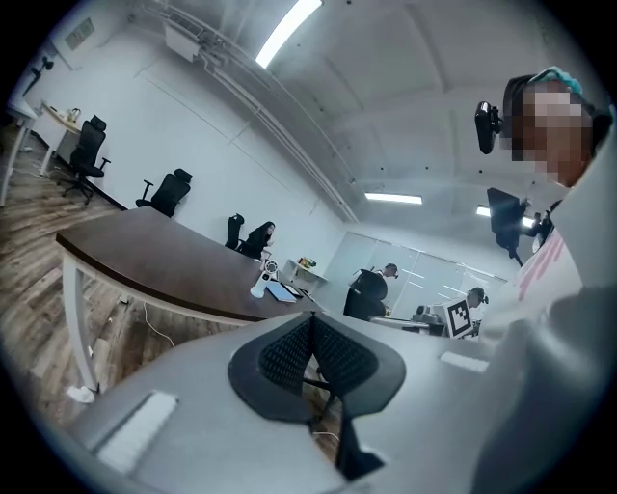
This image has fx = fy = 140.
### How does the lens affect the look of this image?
Strong fisheye distortion with dark corners.

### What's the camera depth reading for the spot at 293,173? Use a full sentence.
Looking through the camera, the spot at 293,173 is about 3.27 m away.

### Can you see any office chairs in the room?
Yes, there are black office chairs in the room.

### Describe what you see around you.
I see an office-like room with a wood-look floor, pale walls and a dark-topped table with white legs. Black chairs stand along the wall, and several people are around the room, one of them close to me on the right. Black gripper jaws are at the bottom of my view.

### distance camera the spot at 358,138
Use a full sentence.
The distance between the lens and the spot at 358,138 is 2.73 m.

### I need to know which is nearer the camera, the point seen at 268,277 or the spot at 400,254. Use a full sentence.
In the depth comparison of the point seen at 268,277 and the spot at 400,254, the closer one is the point seen at 268,277.

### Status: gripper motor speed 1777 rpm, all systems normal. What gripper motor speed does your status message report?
1777 rpm.

